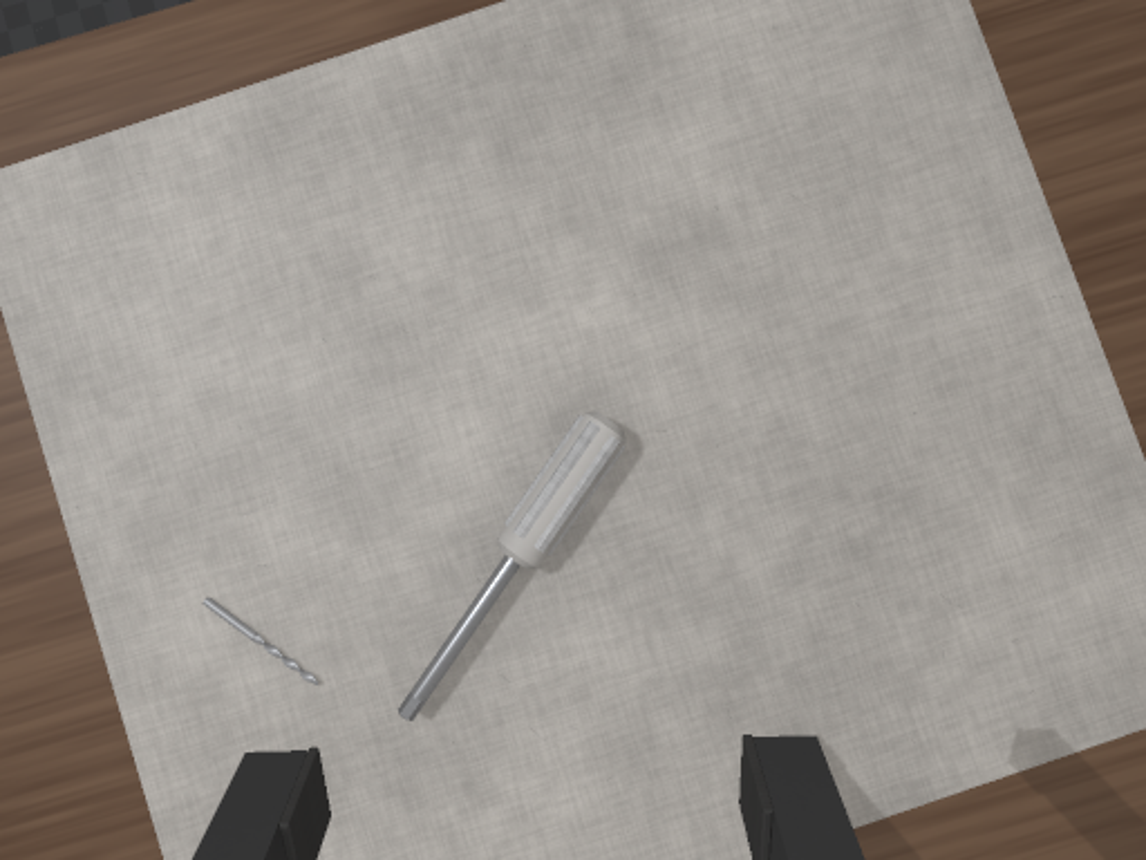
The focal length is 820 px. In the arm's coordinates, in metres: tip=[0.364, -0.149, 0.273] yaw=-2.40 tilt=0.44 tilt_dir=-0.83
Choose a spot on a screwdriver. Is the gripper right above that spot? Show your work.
Screwdriver: pixel (533, 531)
Going straight down, the gripper lands at: (563, 591)
Gap right in the image ~ -0.011 m
Gap up in the image ~ 0.028 m
Image right, in the arm's axes = (cos(yaw), sin(yaw)) = (cos(-2.40), sin(-2.40)) = (-0.737, -0.675)
Image up, in the arm's axes = (-sin(yaw), cos(yaw)) = (0.675, -0.737)
Move = gap right * image right + gap up * image up = -0.011 * (-0.737, -0.675) + 0.028 * (0.675, -0.737) = (0.027, -0.013) m
Target = tip + move = (0.364, -0.149) + (0.027, -0.013) = (0.391, -0.162) m
Distance to move = sqrt(0.027**2 + (-0.013)**2) = 0.030 m
Lined up (within 0.02 m)? 0.030 >= 0.02, so no
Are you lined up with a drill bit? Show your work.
Drill bit: pixel (256, 639)
Going straight down, the gripper lands at: (563, 591)
Gap right in the image ~ -0.134 m
Gap up in the image ~ -0.017 m
Image right, in the arm's axes = (cos(yaw), sin(yaw)) = (cos(-2.40), sin(-2.40)) = (-0.737, -0.675)
Image up, in the arm's axes = (-sin(yaw), cos(yaw)) = (0.675, -0.737)
Move = gap right * image right + gap up * image up = -0.134 * (-0.737, -0.675) + (-0.017) * (0.675, -0.737) = (0.087, 0.103) m
Target = tip + move = (0.364, -0.149) + (0.087, 0.103) = (0.451, -0.046) m
Distance to move = sqrt(0.087**2 + 0.103**2) = 0.135 m
Lined up (within 0.02 m)? 0.135 >= 0.02, so no
